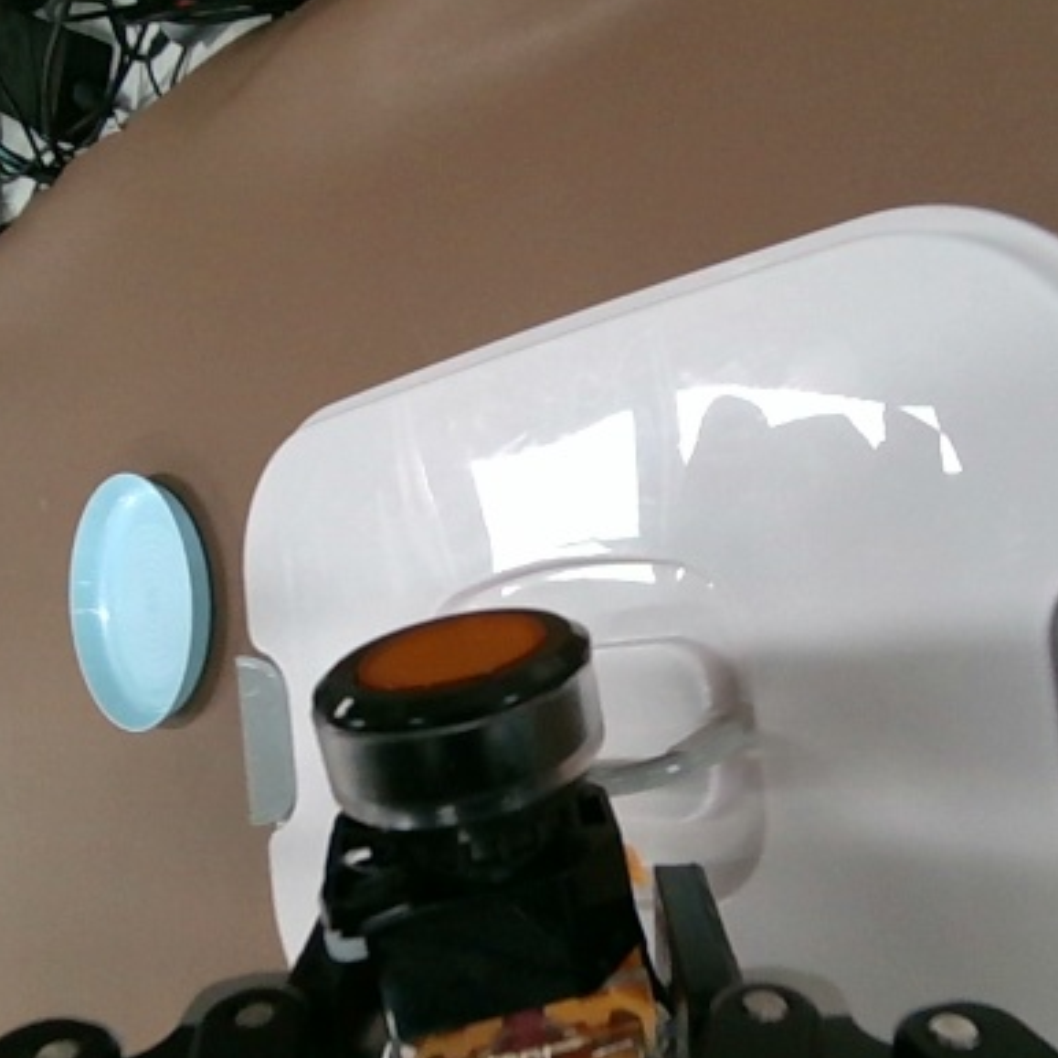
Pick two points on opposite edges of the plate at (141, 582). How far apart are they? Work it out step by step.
Physical span ~ 18.5 cm
Opposite edges: (139, 478), (139, 730)
Span in pixels = 730 - 478 = 252 px
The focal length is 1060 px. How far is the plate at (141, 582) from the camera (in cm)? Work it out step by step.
Depth = focal length * physical span / span in pixels = 1060 * 18.5 / 252 = 77.8 cm
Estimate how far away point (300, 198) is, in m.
0.650
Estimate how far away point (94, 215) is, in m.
0.830
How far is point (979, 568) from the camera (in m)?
0.227
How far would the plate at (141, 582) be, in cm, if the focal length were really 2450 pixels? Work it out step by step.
Depth = focal length * physical span / span in pixels = 2450 * 18.5 / 252 = 179.9 cm
